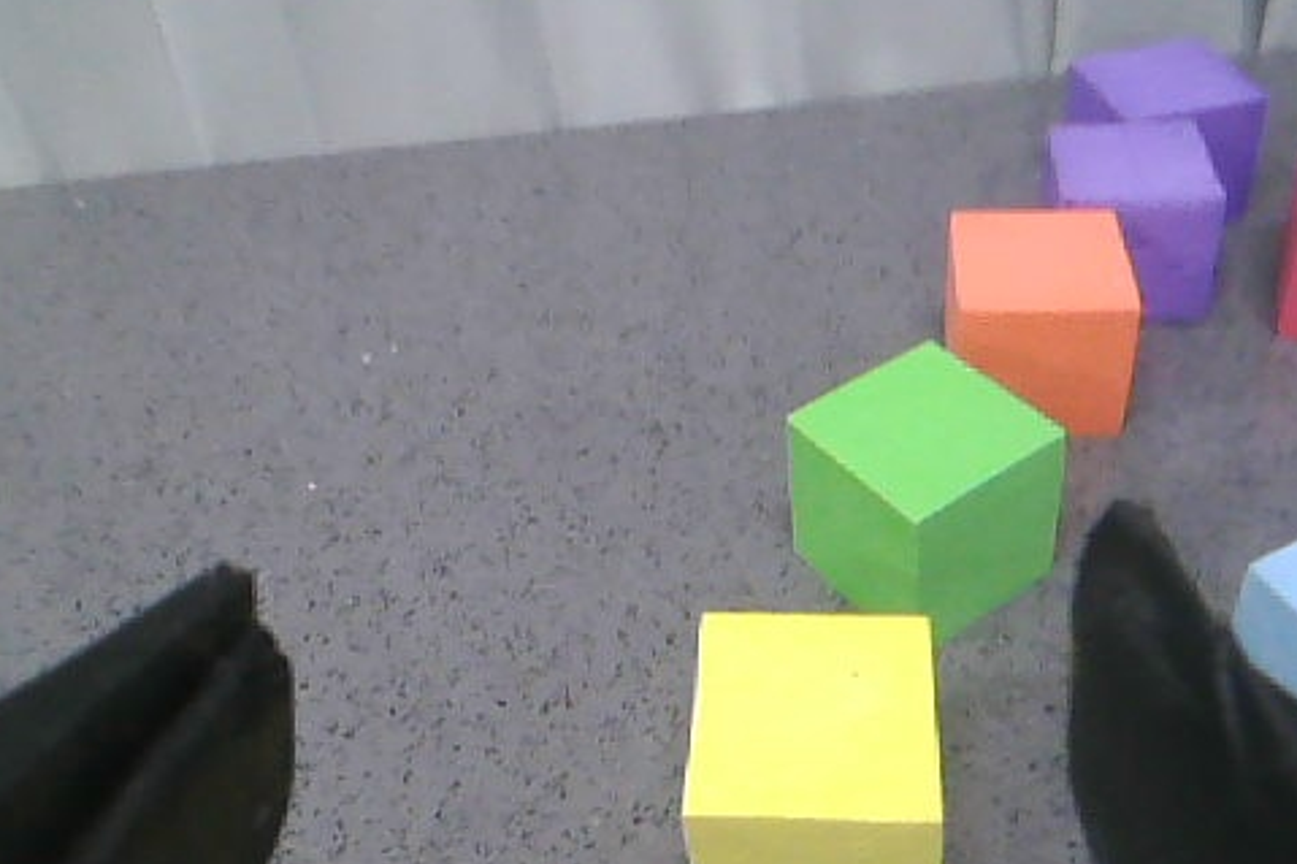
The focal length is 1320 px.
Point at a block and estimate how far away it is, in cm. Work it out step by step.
Position in the image: (1041, 277)
Edge pixels: (946, 322), (1138, 322)
Apparent span = 1138 - 946 = 192 px
Real span ≈ 6.3 cm
Depth = focal length × real span / apparent span = 1320 × 6.3 / 192 = 43.3 cm
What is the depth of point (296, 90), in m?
0.68
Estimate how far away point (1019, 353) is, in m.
0.46
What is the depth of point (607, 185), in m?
0.66
